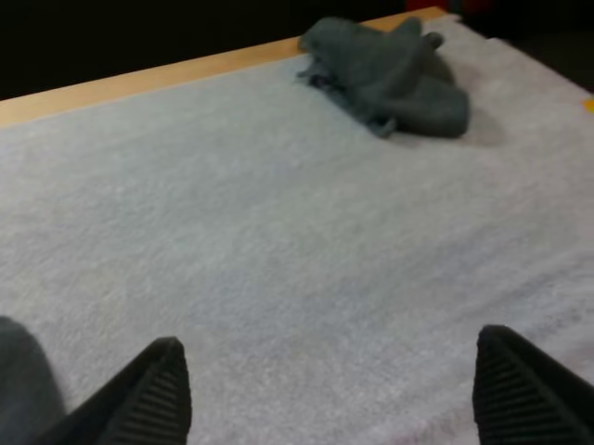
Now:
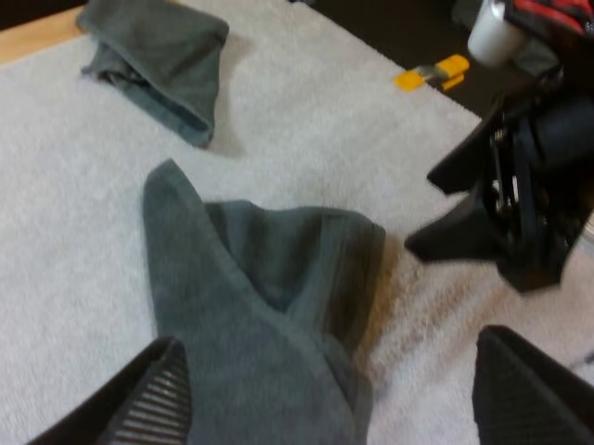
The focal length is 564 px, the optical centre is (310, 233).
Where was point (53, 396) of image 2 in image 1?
[234, 295]
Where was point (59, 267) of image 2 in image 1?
[255, 208]
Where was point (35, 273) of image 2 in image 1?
[236, 209]
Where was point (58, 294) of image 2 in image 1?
[250, 226]
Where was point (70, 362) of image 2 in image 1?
[250, 274]
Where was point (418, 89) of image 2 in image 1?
out of view
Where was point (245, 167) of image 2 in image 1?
[421, 157]
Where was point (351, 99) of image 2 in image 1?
[535, 115]
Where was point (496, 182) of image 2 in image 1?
out of view
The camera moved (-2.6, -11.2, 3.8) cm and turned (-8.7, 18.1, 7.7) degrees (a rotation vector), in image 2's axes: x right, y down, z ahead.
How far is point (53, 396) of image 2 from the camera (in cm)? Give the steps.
Match in image 1: (234, 295)
Lens distortion: small
With the camera's turn undone = (234, 295) rotated by (8.7, -18.1, -7.7) degrees = (43, 234)
Parallax in y = 234 - 396 = -162 px
Pixels from centre = 234 - 233 = 1 px
Depth = (focal length * move down - pixels from centre * move ahead) / parallax = (564 * (-11.2) - 1 * 3.8) / (-162) = (-6316.8 - 3.8) / (-162) = -6320.6 / (-162) = 39.0 cm
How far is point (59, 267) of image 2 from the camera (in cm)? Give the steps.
Match in image 1: (255, 208)
Lens distortion: small
With the camera's turn undone = (255, 208) rotated by (8.7, -18.1, -7.7) degrees = (51, 136)
Parallax in y = 136 - 267 = -131 px
Pixels from centre = 136 - 233 = -97 px
Depth = (focal length * move down - pixels from centre * move ahead) / parallax = (564 * (-11.2) - (-97) * 3.8) / (-131) = (-6316.8 - (-368.6)) / (-131) = -5948.2 / (-131) = 45.4 cm
